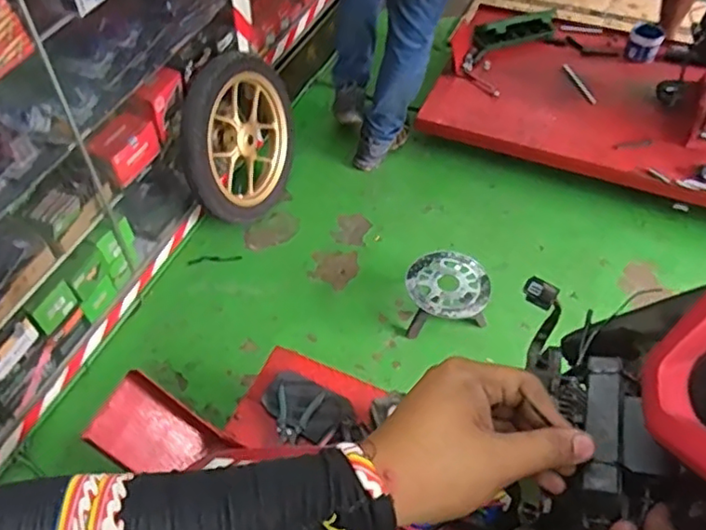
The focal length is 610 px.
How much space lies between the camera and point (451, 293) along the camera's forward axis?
5.370 ft

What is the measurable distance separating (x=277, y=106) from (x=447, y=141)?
0.603 metres

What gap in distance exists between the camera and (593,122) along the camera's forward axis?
205.6cm

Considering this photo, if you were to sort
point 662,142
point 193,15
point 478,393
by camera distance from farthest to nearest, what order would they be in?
point 662,142 > point 193,15 > point 478,393

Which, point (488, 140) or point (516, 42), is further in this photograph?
point (516, 42)

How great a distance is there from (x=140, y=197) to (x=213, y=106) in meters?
0.392

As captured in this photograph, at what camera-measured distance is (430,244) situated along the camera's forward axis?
74.55 inches

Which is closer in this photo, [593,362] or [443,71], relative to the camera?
[593,362]

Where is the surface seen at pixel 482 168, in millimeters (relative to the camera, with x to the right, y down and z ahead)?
(428, -324, 2099)

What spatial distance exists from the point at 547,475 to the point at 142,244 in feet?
5.073

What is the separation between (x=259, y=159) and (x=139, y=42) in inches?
22.50

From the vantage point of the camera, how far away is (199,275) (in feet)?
5.914

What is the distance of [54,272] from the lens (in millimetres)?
1427

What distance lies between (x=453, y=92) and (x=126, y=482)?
6.589ft

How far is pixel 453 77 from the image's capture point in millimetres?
2194

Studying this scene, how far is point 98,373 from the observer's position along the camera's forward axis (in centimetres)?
160.6

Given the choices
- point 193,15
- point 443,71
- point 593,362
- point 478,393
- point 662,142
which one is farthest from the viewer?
point 443,71

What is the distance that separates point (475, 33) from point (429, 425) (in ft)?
7.297

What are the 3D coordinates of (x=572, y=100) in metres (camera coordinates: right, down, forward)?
(0.735, -0.556, 2.143)

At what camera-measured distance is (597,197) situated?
6.436 feet

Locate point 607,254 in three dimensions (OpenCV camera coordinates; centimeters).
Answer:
(72.2, -3.0, 182.7)

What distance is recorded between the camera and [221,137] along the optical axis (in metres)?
1.815

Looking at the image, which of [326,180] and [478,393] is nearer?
[478,393]
